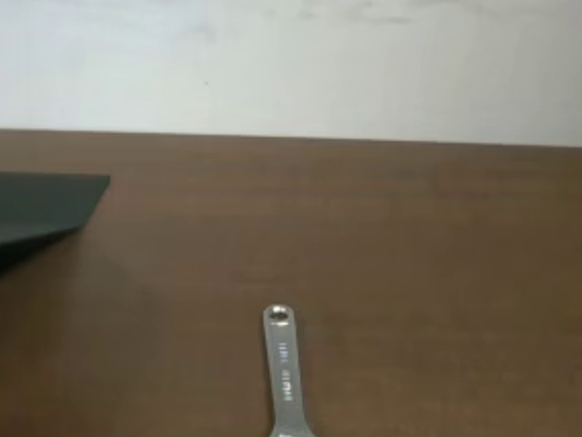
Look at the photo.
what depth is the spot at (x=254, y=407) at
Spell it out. Thirty-three centimetres.
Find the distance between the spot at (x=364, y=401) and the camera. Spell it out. Thirty-four centimetres.
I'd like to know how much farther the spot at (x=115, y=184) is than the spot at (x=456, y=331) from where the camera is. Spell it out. Fifteen centimetres.
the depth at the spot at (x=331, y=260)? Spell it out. Forty-five centimetres.
